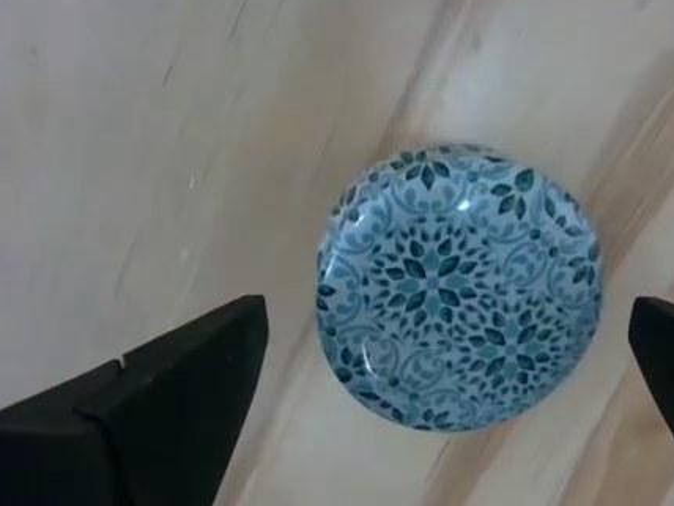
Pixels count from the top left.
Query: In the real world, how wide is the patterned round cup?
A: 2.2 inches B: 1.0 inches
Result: A
